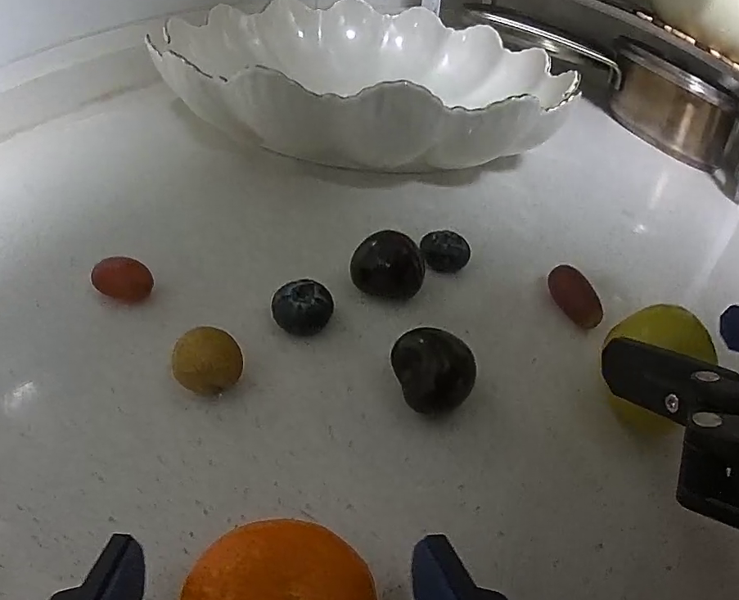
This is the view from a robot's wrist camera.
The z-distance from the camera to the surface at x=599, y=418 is eighteen centimetres.
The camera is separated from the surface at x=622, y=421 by eighteen centimetres.
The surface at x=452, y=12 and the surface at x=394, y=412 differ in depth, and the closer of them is the surface at x=394, y=412.
